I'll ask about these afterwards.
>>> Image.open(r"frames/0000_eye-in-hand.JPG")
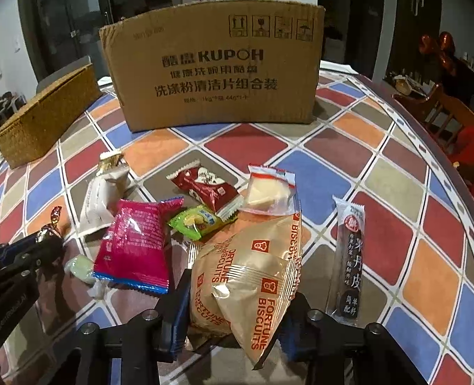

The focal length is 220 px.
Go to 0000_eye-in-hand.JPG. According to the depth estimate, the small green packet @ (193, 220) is 14 centimetres from the camera.
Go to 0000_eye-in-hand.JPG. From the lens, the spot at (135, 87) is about 21 centimetres away.
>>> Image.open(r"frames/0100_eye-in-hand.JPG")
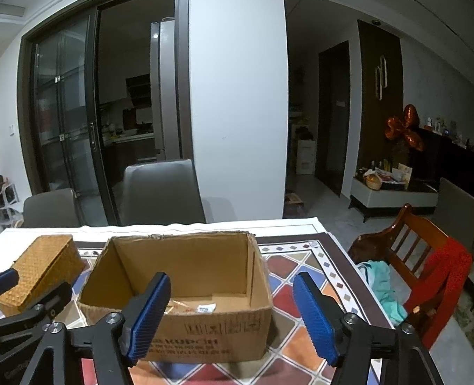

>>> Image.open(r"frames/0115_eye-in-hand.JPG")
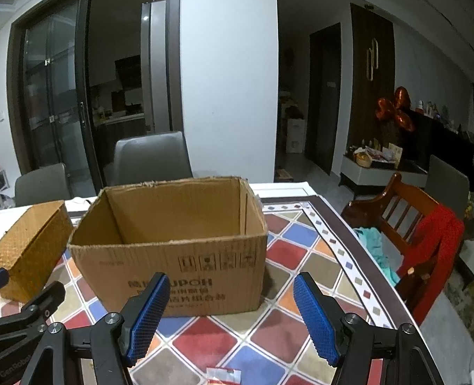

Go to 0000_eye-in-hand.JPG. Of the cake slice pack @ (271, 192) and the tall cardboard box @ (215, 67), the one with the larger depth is the tall cardboard box.
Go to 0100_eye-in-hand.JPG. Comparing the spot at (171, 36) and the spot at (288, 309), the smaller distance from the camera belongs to the spot at (288, 309).
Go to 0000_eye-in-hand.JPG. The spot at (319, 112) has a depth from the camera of 28 centimetres.
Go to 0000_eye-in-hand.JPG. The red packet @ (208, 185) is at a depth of 16 centimetres.
